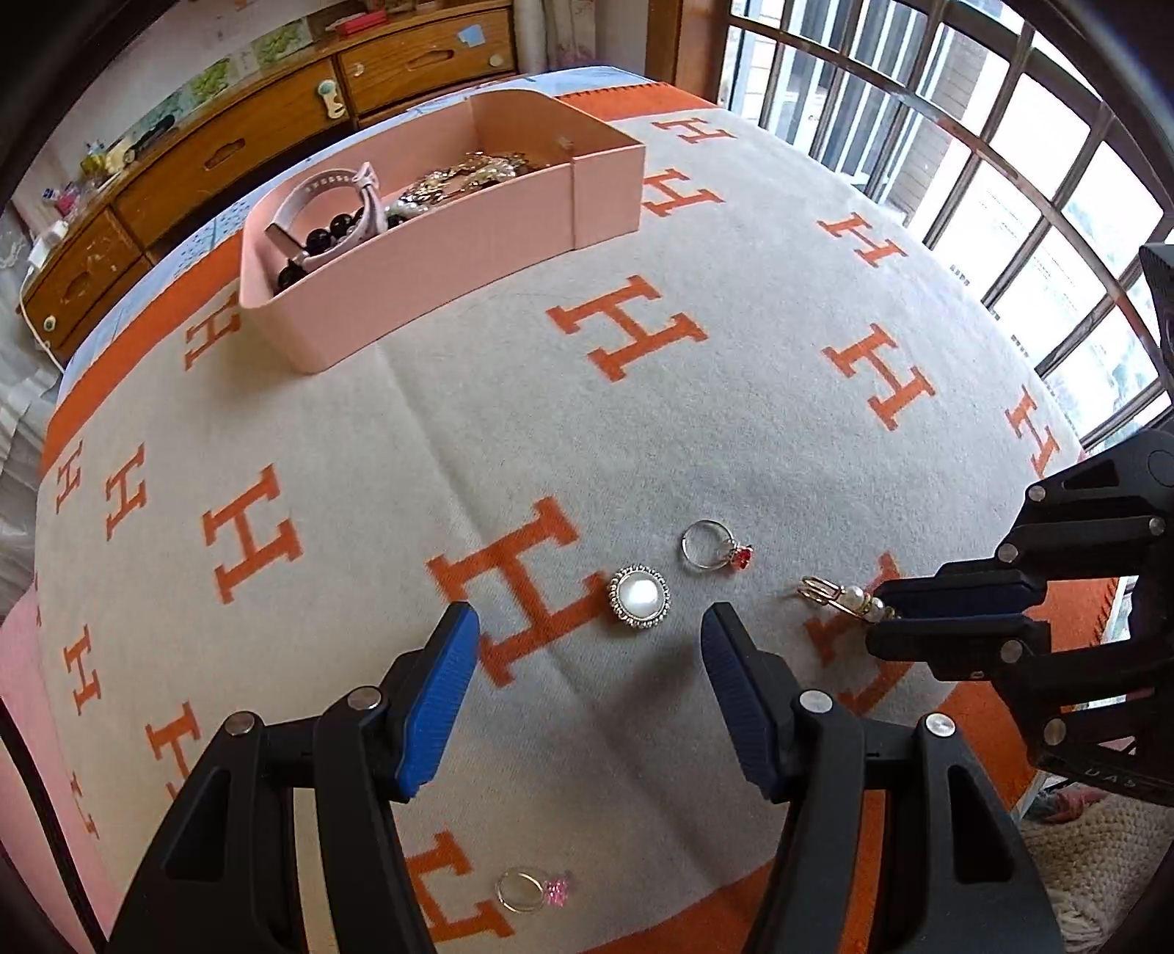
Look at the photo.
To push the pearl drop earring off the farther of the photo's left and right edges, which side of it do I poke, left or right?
right
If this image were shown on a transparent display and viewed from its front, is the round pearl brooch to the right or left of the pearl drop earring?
left
